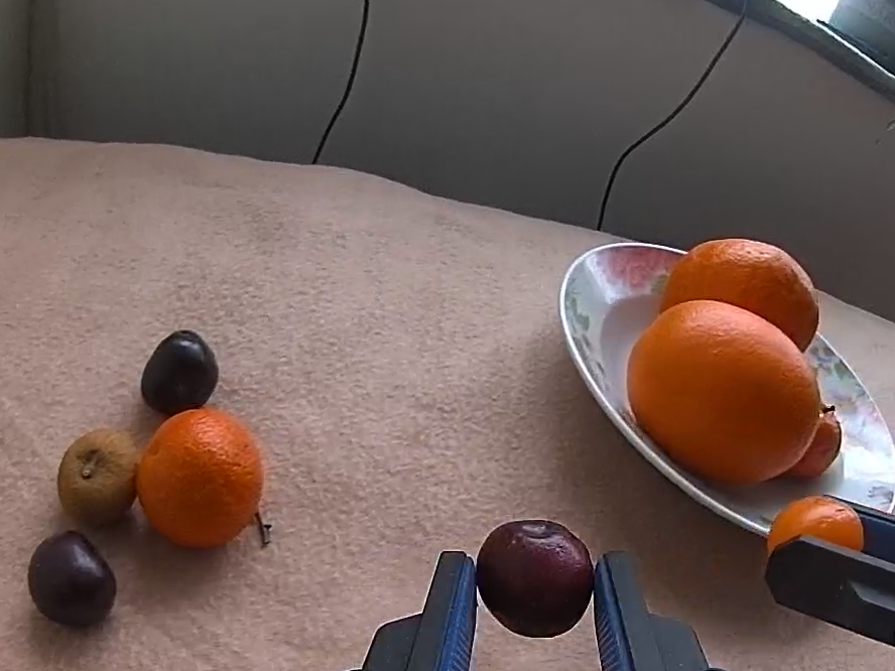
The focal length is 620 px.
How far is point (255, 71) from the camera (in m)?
0.366
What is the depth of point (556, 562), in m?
0.119
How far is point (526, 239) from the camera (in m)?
0.331
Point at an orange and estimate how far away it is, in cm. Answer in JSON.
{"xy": [201, 478], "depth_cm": 13.9}
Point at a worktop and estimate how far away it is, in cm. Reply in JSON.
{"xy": [347, 304], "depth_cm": 24.0}
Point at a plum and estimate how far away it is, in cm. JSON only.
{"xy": [535, 578], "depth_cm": 11.8}
